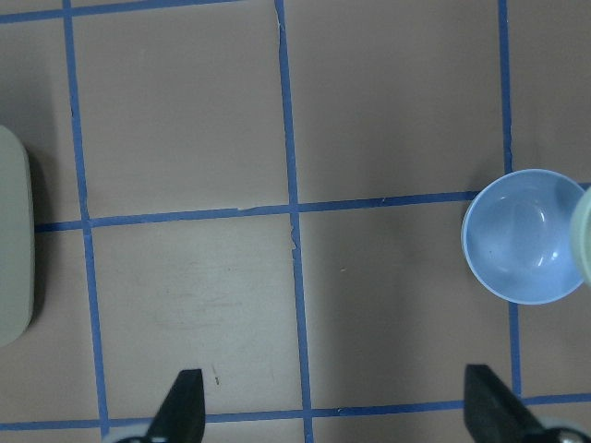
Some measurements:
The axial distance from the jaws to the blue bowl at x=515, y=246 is 12.4 inches.
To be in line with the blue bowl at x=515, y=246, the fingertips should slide 8.9 inches right.
